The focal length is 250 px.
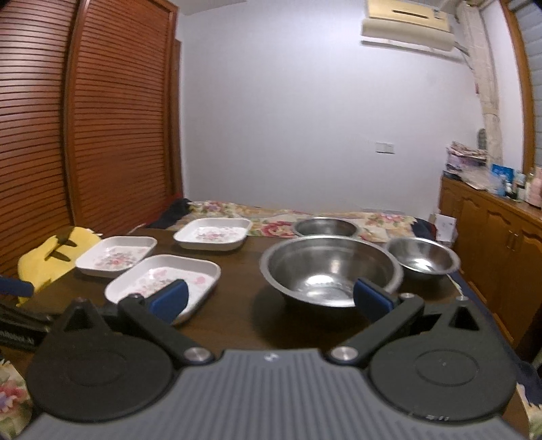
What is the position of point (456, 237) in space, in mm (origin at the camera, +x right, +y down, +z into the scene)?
(1484, 127, 1630)

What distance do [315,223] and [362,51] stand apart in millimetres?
2118

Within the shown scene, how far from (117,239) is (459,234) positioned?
212.8cm

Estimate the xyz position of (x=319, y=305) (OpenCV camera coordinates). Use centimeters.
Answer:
(4.4, 7.8, 22.4)

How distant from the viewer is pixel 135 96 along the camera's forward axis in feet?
3.359

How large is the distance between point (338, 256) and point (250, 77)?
2.206 meters

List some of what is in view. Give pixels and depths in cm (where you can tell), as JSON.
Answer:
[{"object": "wooden cabinet", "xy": [492, 237]}, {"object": "floral bedspread", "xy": [271, 214], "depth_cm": 156.1}]

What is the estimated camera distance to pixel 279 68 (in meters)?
1.972

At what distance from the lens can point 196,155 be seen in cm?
238.9

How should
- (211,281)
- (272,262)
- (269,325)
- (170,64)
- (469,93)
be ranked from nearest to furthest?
(269,325), (272,262), (211,281), (170,64), (469,93)

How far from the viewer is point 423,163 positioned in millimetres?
1961

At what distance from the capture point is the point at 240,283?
0.369 m

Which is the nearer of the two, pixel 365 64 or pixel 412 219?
pixel 412 219

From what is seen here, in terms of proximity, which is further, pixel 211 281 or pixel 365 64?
pixel 365 64

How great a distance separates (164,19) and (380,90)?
1.805m

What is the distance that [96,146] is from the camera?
2.761 ft

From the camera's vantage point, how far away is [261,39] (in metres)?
1.905

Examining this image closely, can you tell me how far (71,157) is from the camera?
2.355ft
